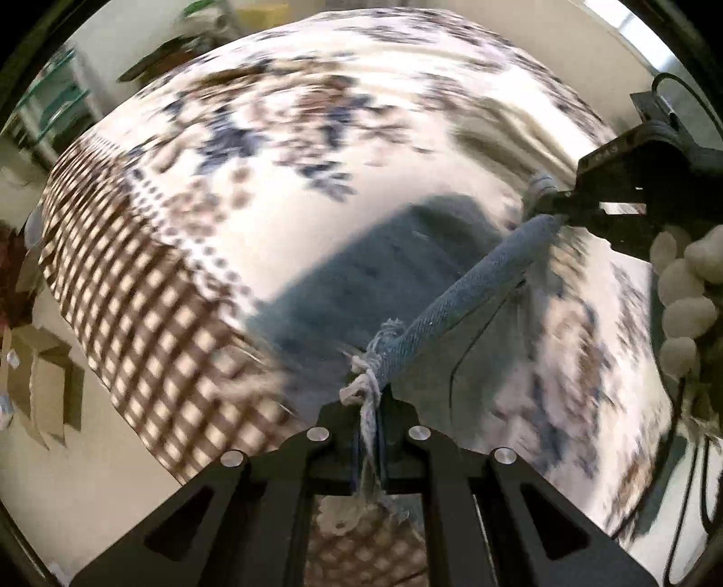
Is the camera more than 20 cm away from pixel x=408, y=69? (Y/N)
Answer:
Y.
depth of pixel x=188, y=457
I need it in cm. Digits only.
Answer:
17.9
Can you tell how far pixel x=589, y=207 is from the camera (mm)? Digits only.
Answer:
153
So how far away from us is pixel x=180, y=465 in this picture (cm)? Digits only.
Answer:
17.6
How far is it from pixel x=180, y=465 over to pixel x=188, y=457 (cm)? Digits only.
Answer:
1.5
